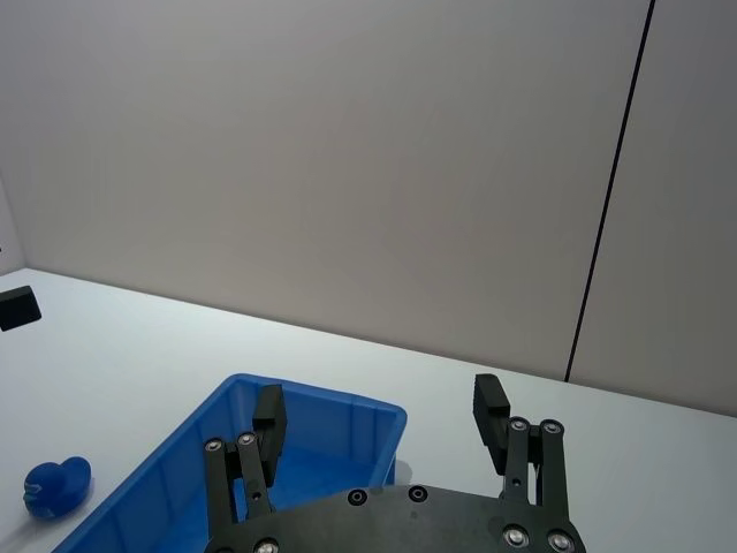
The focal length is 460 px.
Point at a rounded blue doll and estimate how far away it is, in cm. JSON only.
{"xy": [57, 486], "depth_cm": 36.2}
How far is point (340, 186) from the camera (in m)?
0.578
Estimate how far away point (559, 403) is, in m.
0.517
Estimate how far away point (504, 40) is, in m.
0.458
